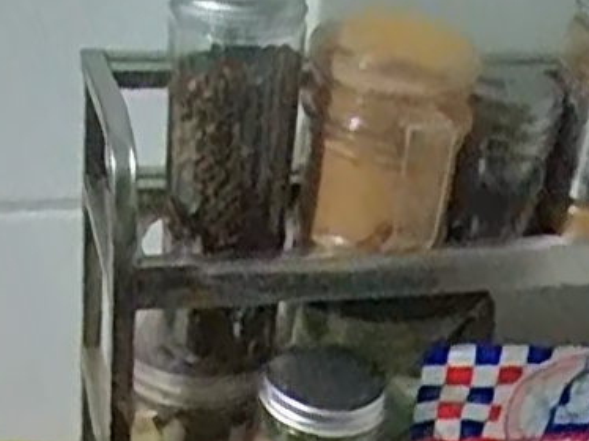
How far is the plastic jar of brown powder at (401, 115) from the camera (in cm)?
43.5
